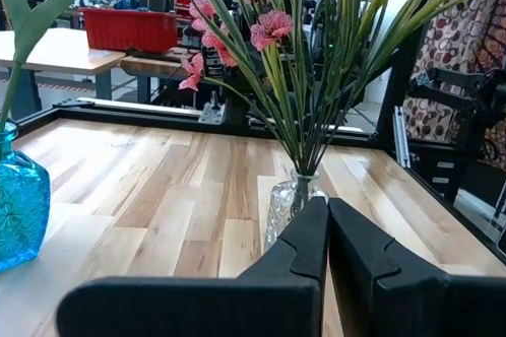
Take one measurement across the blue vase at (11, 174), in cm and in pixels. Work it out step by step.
Physical size: about 13.2 cm
Opposite edges: (11, 124), (11, 267)
Size in pixels = 267 - 124 = 143 px
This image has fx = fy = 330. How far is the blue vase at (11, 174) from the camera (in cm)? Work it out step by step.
Distance = focal length * physical size / size in pixels = 330 * 13.2 / 143 = 30.5 cm
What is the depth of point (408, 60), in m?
0.74
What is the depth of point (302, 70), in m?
0.27
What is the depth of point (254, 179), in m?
0.56
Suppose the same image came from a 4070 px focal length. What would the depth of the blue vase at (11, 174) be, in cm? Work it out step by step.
Distance = focal length * physical size / size in pixels = 4070 * 13.2 / 143 = 375.7 cm
